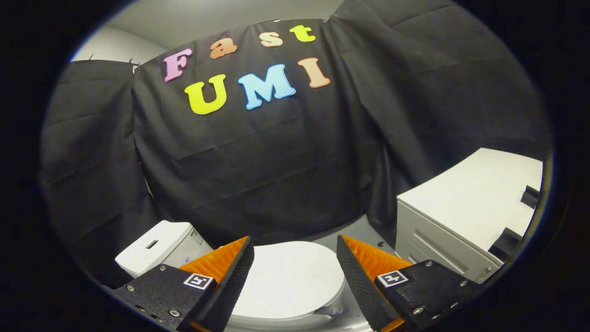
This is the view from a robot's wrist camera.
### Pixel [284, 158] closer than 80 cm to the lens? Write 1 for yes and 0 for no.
0

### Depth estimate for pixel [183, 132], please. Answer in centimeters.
101.1 cm from the camera.

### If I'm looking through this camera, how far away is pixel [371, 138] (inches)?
Around 41.6 in.

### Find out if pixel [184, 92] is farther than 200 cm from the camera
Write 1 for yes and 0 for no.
0

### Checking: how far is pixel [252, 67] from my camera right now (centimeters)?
Depth: 103.7 cm.

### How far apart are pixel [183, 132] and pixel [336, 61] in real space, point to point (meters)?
Roughly 1.229 m in a straight line.

